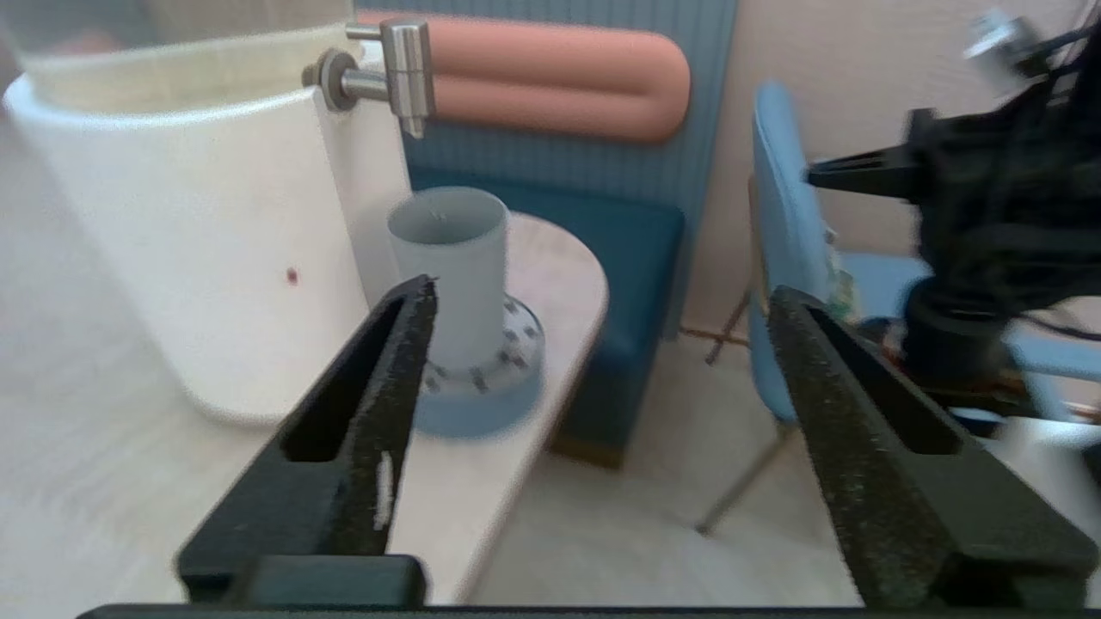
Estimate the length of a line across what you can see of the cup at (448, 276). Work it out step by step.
True size ≈ 13.5 cm
Opposite edges: (448, 187), (448, 369)
Apparent size = 369 − 187 = 182 px
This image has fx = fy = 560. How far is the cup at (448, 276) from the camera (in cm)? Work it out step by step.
Depth = focal length × true size ÷ apparent size = 560 × 13.5 ÷ 182 = 41.5 cm
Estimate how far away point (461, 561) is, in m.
0.361
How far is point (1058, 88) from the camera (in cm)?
35.9
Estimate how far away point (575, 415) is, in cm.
115.7
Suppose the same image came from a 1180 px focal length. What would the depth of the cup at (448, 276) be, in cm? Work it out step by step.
Depth = focal length × true size ÷ apparent size = 1180 × 13.5 ÷ 182 = 87.5 cm
